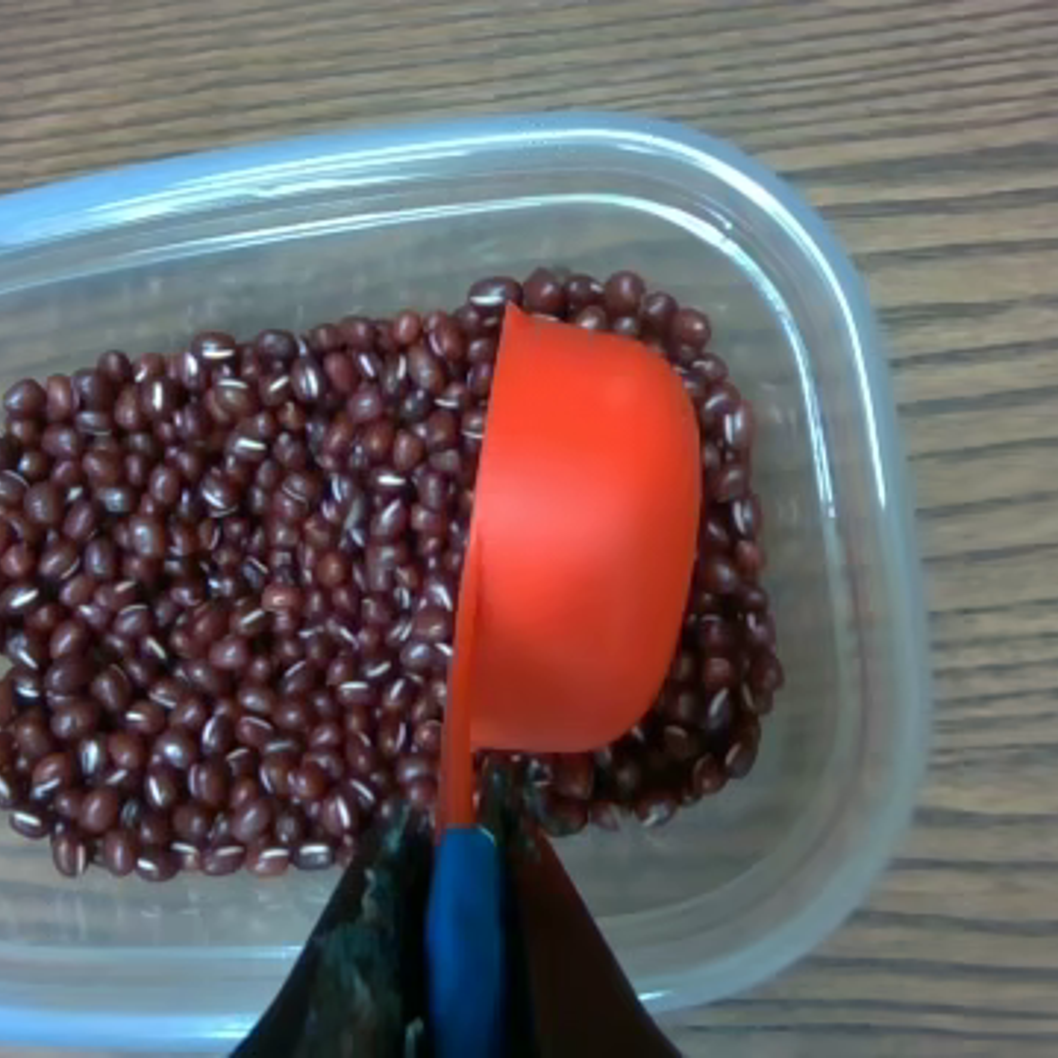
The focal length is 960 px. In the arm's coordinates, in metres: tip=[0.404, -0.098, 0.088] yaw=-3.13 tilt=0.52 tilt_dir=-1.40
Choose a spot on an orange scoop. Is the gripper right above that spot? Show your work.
Orange scoop: pixel (536, 689)
Going straight down, the gripper lands at: (521, 768)
Gap right in the picture: about 0.004 m
Gap up in the picture: about 0.017 m
Picture right, in the arm's axes = (cos(yaw), sin(yaw)) = (cos(-3.13), sin(-3.13)) = (-1.000, -0.012)
Picture up, in the arm's axes = (-sin(yaw), cos(yaw)) = (0.012, -1.000)
Move = gap right * picture right + gap up * picture up = 0.004 * (-1.000, -0.012) + 0.017 * (0.012, -1.000) = (-0.004, -0.017) m
Goal = tip + move = (0.404, -0.098) + (-0.004, -0.017) = (0.400, -0.115) m
Distance to move = sqrt((-0.004)^2 + (-0.017)^2) = 0.017 m
Lined up (within 0.02 m)? 0.017 < 0.02, so yes
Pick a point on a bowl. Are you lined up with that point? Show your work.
Bowl: pixel (195, 236)
Going straight down, the gripper lands at: (521, 768)
Gap right in the picture: about -0.045 m
Gap up in the picture: about 0.080 m
Picture right, in the arm's axes = (cos(yaw), sin(yaw)) = (cos(-3.13), sin(-3.13)) = (-1.000, -0.012)
Picture up, in the arm's axes = (-sin(yaw), cos(yaw)) = (0.012, -1.000)
Move = gap right * picture right + gap up * picture up = -0.045 * (-1.000, -0.012) + 0.080 * (0.012, -1.000) = (0.046, -0.079) m
Goal = tip + move = (0.404, -0.098) + (0.046, -0.079) = (0.450, -0.177) m
Distance to move = sqrt(0.046^2 + (-0.079)^2) = 0.091 m
Lined up (within 0.02 m)? 0.091 >= 0.02, so no
